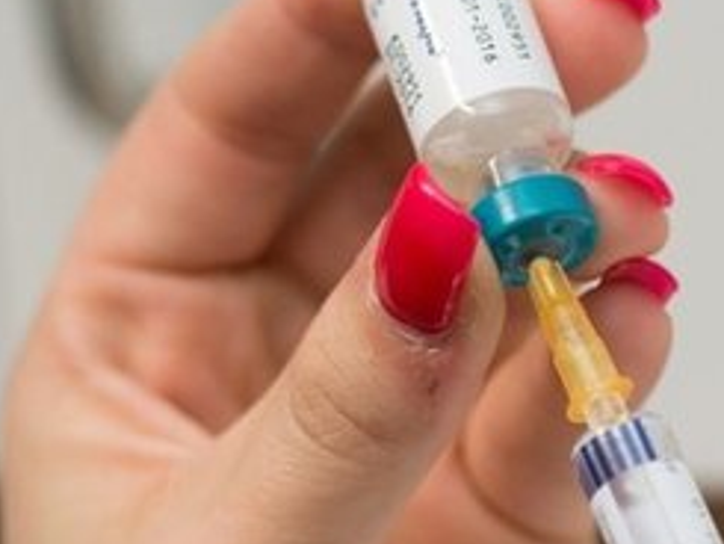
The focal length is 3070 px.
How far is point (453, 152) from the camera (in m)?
0.34
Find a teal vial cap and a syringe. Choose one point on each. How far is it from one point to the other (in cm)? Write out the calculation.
Teal vial cap: at (536, 223), depth: about 33.1 cm
Syringe: at (660, 542), depth: about 32.4 cm
Gap across the image: about 3.7 cm
Depth gap = 33.1 - 32.4 = 0.7 cm
Straight-line distance = sqrt(gap across the image^2 + depth gap^2) = sqrt(3.7^2 + 0.7^2) = 3.8 cm
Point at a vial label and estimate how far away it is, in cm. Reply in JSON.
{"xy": [453, 31], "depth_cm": 34.5}
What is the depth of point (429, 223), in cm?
31.8
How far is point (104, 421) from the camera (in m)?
0.41
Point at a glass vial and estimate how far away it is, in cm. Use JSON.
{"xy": [480, 93], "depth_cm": 34.1}
